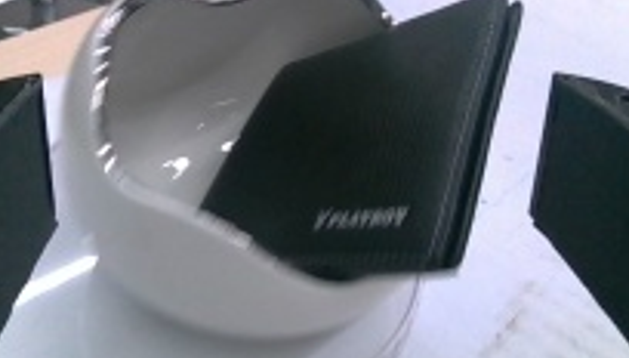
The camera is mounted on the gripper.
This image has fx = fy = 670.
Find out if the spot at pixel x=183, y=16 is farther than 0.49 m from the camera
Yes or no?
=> No.
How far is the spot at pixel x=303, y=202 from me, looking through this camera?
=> The camera is 21.0 cm from the spot at pixel x=303, y=202.
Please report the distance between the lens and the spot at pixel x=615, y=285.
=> Around 9.5 cm.
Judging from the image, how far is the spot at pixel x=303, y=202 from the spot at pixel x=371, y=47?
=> I'd say 6.5 cm.
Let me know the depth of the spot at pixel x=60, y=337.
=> Roughly 22.5 cm from the viewpoint.
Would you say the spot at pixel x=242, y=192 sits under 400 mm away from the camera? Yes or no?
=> Yes.
